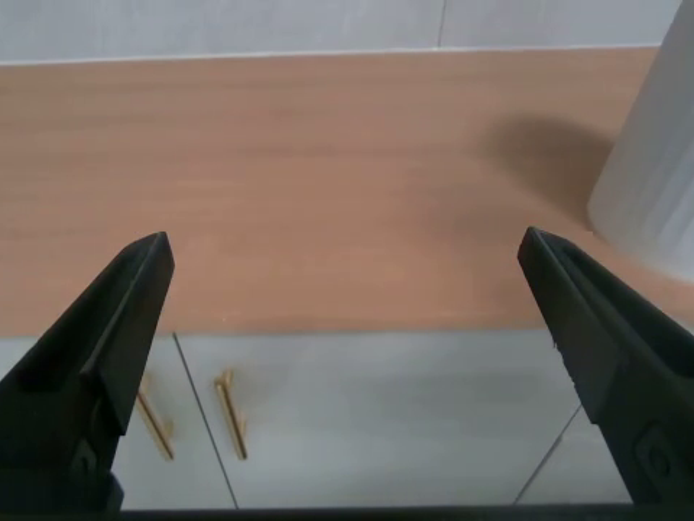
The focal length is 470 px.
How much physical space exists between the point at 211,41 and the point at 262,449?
0.67 metres

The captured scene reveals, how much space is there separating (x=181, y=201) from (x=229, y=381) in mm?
200

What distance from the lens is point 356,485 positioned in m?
0.68

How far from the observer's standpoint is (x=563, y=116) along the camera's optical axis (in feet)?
2.20

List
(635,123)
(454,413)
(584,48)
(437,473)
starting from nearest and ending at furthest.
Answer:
(635,123) → (454,413) → (437,473) → (584,48)

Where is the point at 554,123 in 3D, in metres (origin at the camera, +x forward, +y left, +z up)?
(0.652, -0.278, 0.184)

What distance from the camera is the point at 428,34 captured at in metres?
0.83

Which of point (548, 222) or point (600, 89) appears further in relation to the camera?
point (600, 89)

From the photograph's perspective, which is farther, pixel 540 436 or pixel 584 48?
pixel 584 48

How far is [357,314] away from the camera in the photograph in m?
0.39

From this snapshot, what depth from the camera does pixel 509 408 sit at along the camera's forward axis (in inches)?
20.35

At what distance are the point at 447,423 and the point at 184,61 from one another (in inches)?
28.05

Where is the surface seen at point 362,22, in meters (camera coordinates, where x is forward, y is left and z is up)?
(0.801, -0.024, 0.403)

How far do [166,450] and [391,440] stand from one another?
0.851ft

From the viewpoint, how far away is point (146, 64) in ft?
2.58

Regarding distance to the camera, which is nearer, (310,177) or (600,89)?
(310,177)

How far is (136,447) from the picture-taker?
1.762 feet

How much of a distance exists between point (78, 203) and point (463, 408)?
470 millimetres

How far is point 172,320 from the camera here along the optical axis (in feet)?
1.23

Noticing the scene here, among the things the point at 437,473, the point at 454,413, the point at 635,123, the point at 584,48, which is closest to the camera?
the point at 635,123

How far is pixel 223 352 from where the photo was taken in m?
0.40

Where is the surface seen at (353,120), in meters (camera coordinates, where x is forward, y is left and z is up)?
(0.642, -0.008, 0.189)

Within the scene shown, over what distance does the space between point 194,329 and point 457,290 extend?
22.4 centimetres
